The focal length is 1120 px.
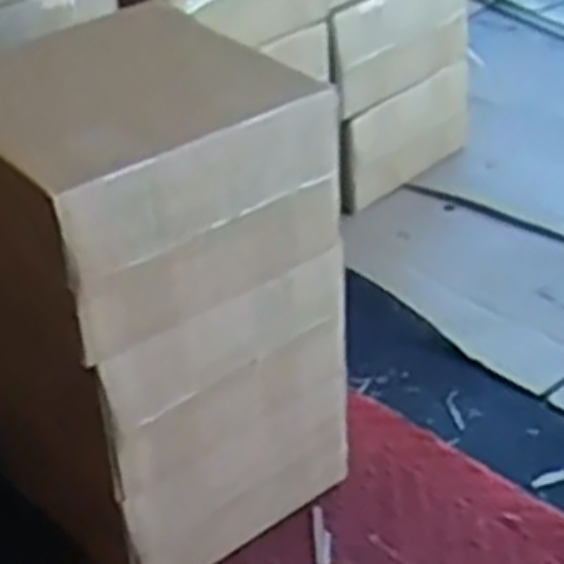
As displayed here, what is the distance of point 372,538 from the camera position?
1069mm

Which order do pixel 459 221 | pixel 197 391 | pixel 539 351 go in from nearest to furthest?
pixel 197 391, pixel 539 351, pixel 459 221

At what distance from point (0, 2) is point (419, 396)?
1.987 ft

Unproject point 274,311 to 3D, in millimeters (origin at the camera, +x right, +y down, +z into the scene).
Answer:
(-6, 25, 969)

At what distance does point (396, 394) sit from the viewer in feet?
4.101

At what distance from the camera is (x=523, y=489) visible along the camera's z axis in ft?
3.718

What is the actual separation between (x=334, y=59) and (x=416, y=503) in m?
0.697

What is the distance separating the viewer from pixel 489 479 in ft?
3.753

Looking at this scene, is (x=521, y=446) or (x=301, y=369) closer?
(x=301, y=369)

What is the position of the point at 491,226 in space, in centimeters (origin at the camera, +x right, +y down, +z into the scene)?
(28.8, -7.7, 153.6)

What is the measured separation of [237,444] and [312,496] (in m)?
0.136

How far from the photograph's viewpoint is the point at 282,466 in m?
1.043

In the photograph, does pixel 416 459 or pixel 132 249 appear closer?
pixel 132 249

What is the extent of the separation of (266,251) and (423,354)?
0.500 m

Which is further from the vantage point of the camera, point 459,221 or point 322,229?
point 459,221

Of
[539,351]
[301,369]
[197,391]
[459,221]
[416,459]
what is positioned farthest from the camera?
[459,221]

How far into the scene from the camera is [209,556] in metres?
1.017

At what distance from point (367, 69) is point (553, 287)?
16.18 inches

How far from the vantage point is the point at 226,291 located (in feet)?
2.971

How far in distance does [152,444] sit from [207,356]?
0.084 m

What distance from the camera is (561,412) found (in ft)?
4.089

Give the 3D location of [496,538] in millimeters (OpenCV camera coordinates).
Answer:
(206, 246, 1065)

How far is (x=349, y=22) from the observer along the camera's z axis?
1.548 meters
